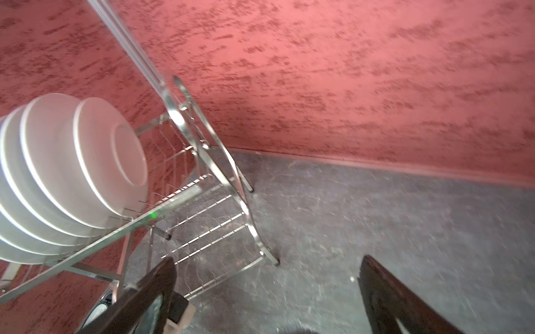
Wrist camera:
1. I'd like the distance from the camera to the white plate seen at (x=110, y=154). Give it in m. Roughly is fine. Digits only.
0.26
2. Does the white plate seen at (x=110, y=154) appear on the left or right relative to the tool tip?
left
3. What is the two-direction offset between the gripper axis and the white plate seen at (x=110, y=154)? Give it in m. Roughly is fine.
left by 0.21 / down by 0.02
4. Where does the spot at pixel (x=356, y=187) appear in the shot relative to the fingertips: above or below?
above
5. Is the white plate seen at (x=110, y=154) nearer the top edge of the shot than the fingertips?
yes
